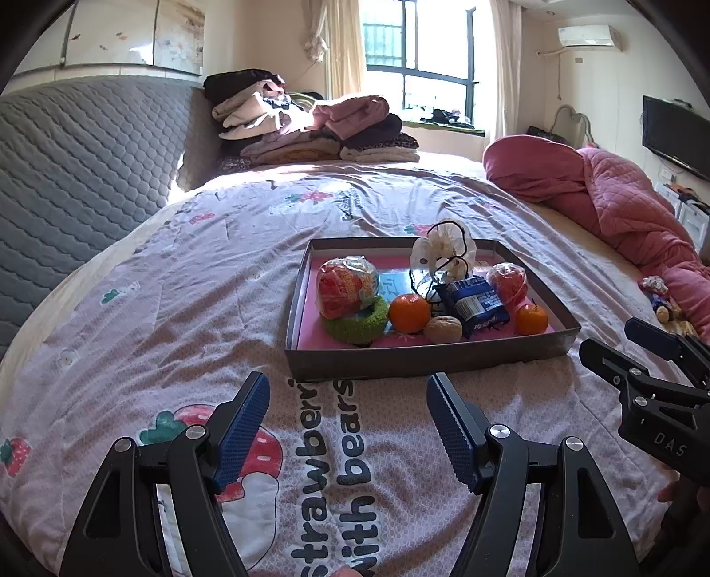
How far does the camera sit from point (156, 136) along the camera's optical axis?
65.6cm

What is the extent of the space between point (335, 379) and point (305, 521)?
11.9 centimetres

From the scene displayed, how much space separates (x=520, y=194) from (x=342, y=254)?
2.396 ft

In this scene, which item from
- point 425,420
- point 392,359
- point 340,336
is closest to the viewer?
point 425,420

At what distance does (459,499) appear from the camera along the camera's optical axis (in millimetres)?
137

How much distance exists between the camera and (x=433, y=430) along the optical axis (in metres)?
0.181

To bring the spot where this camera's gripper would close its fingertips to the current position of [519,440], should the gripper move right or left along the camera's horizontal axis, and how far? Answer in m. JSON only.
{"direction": "right", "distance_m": 0.052}

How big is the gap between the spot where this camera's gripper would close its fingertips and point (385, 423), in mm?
83

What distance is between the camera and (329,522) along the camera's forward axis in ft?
0.426

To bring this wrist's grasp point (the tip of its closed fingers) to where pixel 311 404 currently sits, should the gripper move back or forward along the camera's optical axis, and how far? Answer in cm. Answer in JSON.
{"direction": "forward", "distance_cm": 7.6}

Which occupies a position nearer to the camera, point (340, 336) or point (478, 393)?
point (478, 393)

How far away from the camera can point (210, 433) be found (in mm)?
70

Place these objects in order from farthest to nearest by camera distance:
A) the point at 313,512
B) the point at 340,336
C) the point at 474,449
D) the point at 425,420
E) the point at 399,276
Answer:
the point at 399,276
the point at 340,336
the point at 425,420
the point at 313,512
the point at 474,449

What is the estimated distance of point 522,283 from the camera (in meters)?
0.263

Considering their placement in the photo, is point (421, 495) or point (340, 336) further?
point (340, 336)

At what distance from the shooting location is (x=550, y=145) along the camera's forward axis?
630mm

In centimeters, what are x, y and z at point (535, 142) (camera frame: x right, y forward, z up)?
(63.1, 65.5, 55.3)

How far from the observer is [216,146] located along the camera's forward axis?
106.1 centimetres

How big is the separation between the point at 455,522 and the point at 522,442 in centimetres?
11.4

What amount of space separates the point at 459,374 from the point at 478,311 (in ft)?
0.221

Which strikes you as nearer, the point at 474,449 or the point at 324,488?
the point at 474,449

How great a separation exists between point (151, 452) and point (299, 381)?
167 millimetres

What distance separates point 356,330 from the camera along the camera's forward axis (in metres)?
0.244

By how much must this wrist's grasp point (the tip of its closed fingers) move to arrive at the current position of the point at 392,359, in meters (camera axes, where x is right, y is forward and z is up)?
(0.033, 0.083, -0.009)

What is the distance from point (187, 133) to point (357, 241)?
104.5cm

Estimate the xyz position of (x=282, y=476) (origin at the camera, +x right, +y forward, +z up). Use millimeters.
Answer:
(-45, 152, -114)

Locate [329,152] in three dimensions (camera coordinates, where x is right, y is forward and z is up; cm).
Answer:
(-10.2, 115.2, 72.1)
